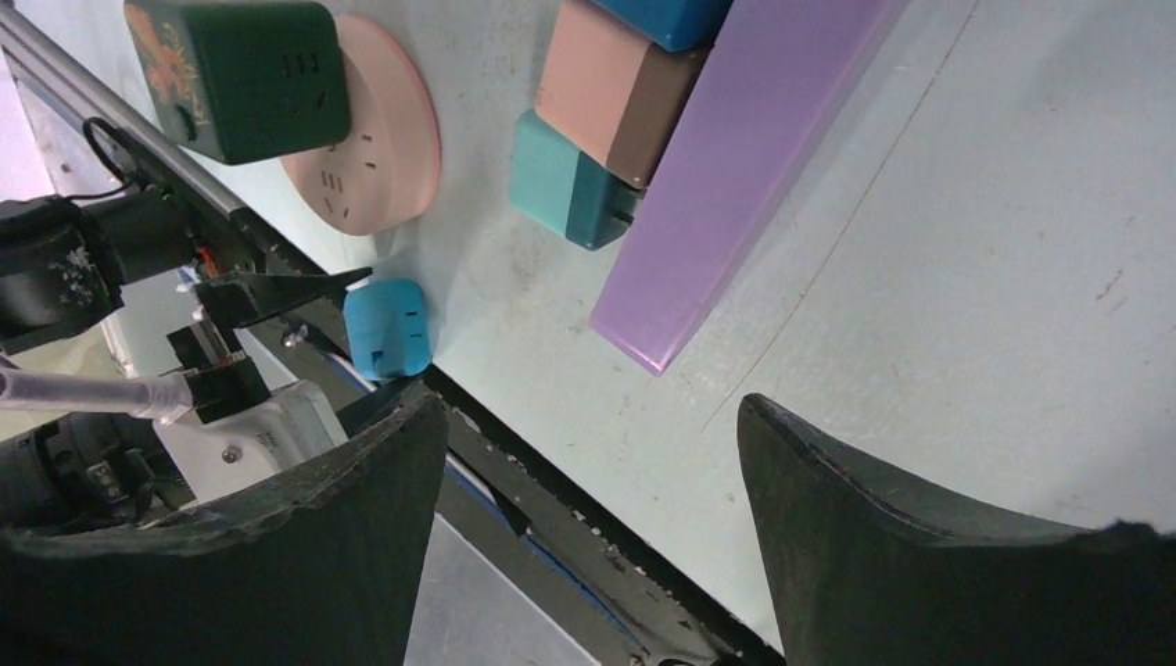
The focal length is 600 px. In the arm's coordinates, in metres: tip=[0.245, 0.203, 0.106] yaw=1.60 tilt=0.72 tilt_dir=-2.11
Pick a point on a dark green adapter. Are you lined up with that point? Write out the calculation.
Dark green adapter: pixel (239, 58)
Spot straight below the gripper: (688, 325)
Offset right in the image ≈ -0.175 m
Offset up in the image ≈ 0.071 m
Image right, in the arm's axes = (cos(yaw), sin(yaw)) = (cos(1.60), sin(1.60)) = (-0.029, 1.000)
Image up, in the arm's axes = (-sin(yaw), cos(yaw)) = (-1.000, -0.029)
Move = offset right × image right + offset up × image up = -0.175 × (-0.029, 1.000) + 0.071 × (-1.000, -0.029) = (-0.066, -0.177) m
Target = tip + move = (0.245, 0.203) + (-0.066, -0.177) = (0.179, 0.026) m
Distance to move = √((-0.066)² + (-0.177)²) = 0.189 m
Lined up (within 0.02 m)? 0.189 ≥ 0.02, so no
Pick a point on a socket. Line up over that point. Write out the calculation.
Socket: pixel (365, 179)
Spot straight below the gripper: (688, 325)
Offset right in the image ≈ -0.181 m
Offset up in the image ≈ 0.014 m
Image right, in the arm's axes = (cos(yaw), sin(yaw)) = (cos(1.60), sin(1.60)) = (-0.029, 1.000)
Image up, in the arm's axes = (-sin(yaw), cos(yaw)) = (-1.000, -0.029)
Move = offset right × image right + offset up × image up = -0.181 × (-0.029, 1.000) + 0.014 × (-1.000, -0.029) = (-0.009, -0.181) m
Target = tip + move = (0.245, 0.203) + (-0.009, -0.181) = (0.236, 0.022) m
Distance to move = √((-0.009)² + (-0.181)²) = 0.181 m
Lined up to begin with (within 0.02 m)? 0.181 ≥ 0.02, so no
